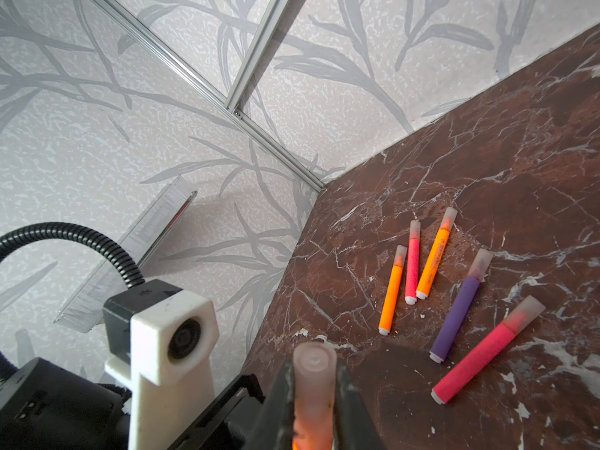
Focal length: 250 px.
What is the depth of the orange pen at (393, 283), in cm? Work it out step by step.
True span ≈ 13.3 cm
Edge pixels: (383, 335), (402, 245)
Span in the image = sqrt((402 - 383)^2 + (335 - 245)^2) = 92 px
Distance = focal length * true span / span in the image = 250 * 13.3 / 92 = 36.1 cm
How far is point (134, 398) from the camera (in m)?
0.118
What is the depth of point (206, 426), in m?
0.141
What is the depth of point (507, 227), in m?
0.303
